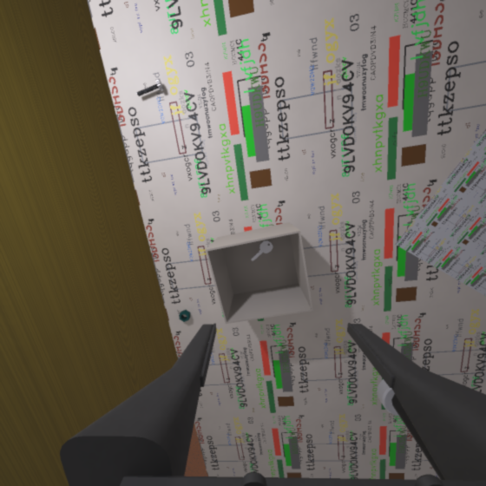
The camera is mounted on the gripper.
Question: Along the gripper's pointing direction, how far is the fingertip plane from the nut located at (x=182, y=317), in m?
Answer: 0.247 meters

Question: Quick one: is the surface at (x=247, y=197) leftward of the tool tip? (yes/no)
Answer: yes

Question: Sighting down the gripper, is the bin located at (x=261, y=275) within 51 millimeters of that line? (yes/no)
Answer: no

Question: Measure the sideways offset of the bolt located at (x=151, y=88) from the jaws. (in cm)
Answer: 16.4 centimeters left

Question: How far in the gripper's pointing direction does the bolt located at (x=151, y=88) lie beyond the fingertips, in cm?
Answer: 24.3 centimeters

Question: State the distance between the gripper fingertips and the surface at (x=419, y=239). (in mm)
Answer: 356 millimeters

